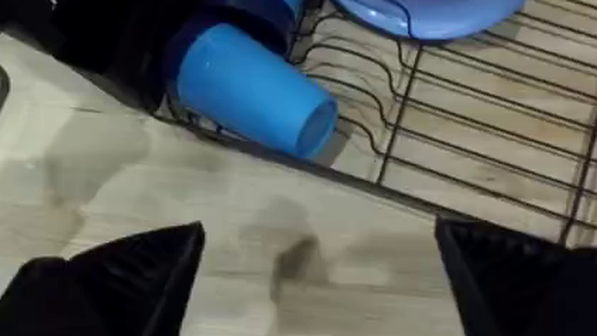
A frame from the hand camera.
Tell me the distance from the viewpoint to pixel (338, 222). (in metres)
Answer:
0.447 metres
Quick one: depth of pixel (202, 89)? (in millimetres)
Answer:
377 millimetres
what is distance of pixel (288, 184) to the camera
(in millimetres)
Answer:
457 millimetres
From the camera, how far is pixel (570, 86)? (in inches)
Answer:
18.2 inches
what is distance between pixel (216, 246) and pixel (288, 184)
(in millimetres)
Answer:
83 millimetres
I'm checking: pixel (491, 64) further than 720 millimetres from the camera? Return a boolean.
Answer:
false
